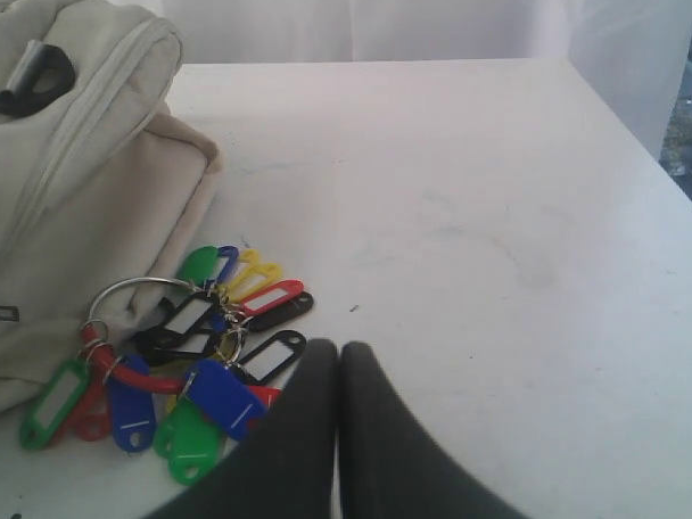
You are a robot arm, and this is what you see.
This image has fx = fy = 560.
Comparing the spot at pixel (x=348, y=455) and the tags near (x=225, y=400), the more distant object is the tags near (x=225, y=400).
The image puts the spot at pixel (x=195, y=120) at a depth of five hundred sixty-seven millimetres.
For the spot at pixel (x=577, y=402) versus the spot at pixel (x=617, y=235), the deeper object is the spot at pixel (x=617, y=235).
